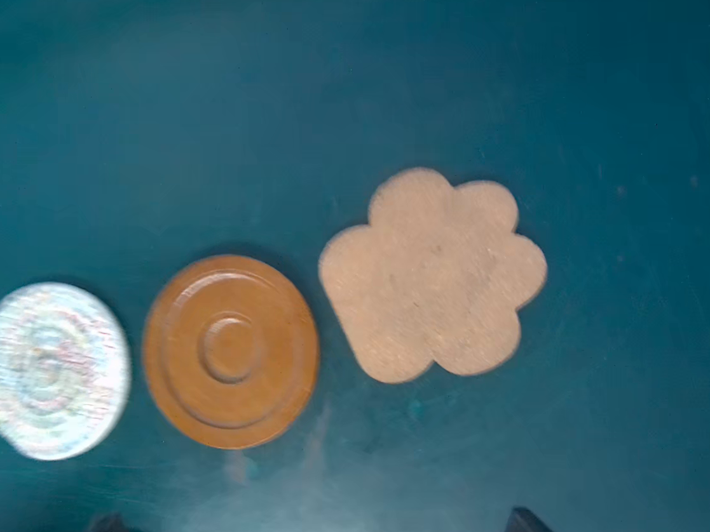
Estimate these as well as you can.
[INFO] object width the cloud-shaped coaster @ (431, 275) (m): 0.114
[INFO] the wooden coaster @ (232, 339) measured width (m): 0.111
